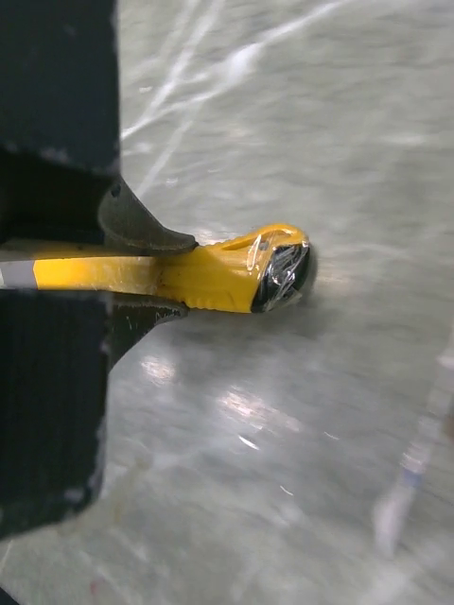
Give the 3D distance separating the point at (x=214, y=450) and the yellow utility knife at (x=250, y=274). 7.2 cm
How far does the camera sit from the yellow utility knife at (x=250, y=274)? 12.7 cm
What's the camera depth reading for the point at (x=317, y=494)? 13.1 cm
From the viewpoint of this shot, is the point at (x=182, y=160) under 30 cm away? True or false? true
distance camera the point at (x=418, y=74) 13.4 cm
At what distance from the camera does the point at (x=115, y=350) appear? 7.9 cm
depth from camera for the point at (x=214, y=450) 14.5 cm
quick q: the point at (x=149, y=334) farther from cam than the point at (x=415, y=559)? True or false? true
